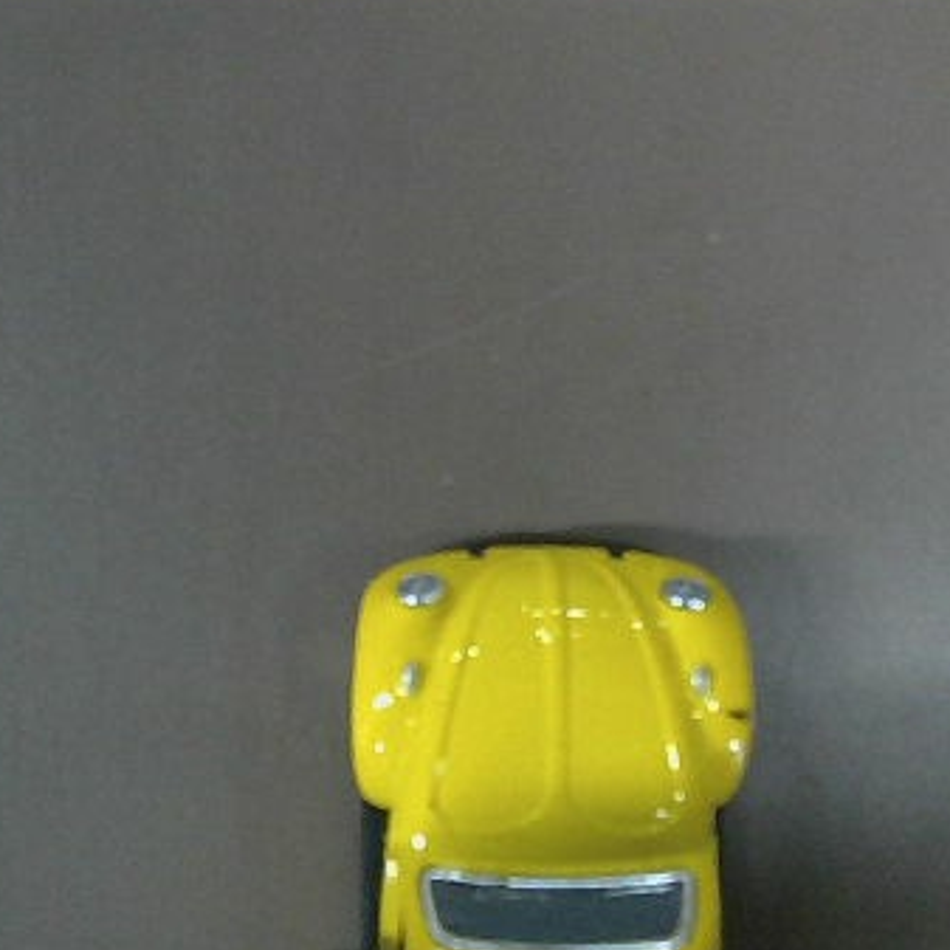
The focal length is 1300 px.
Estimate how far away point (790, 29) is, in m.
0.17
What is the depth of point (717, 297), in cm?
17.2
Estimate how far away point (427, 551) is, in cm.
17.3
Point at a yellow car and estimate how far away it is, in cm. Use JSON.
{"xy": [551, 692], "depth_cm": 14.7}
